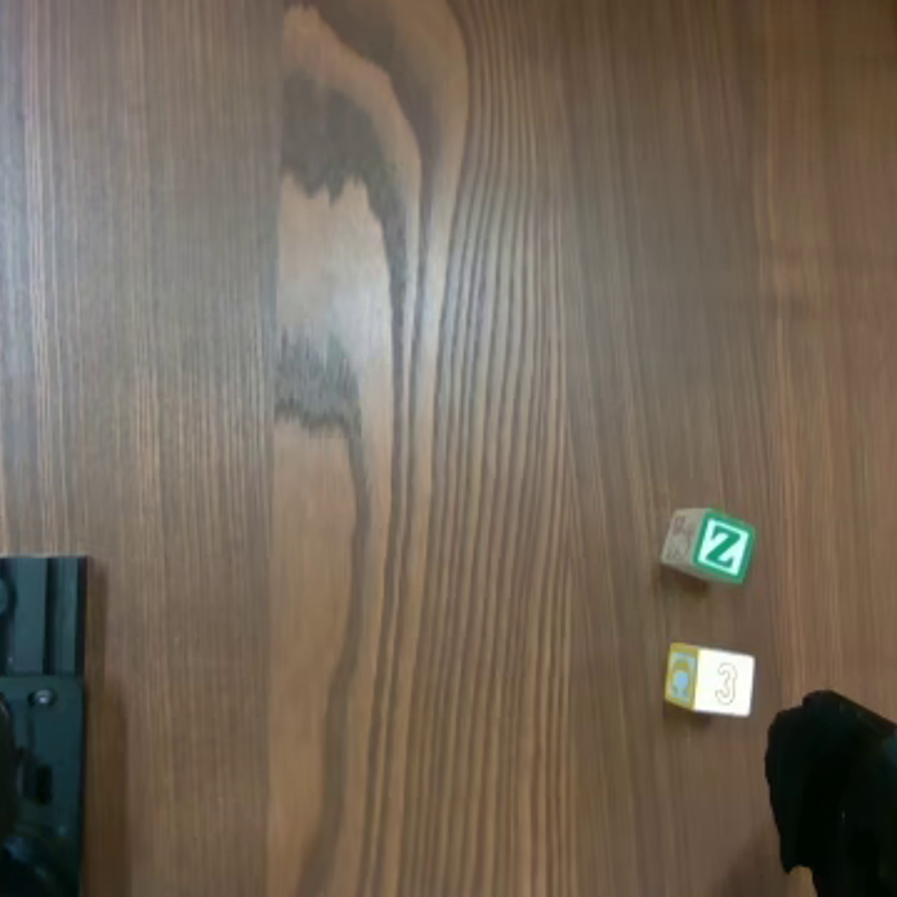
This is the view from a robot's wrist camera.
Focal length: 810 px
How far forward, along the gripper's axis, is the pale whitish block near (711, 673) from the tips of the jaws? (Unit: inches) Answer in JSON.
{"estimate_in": 9.2}
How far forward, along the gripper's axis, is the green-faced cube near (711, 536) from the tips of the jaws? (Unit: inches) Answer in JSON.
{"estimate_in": 10.6}
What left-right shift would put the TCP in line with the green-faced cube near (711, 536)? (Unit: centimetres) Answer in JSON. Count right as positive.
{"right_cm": 15.2}
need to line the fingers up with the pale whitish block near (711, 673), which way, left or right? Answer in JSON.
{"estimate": "right"}
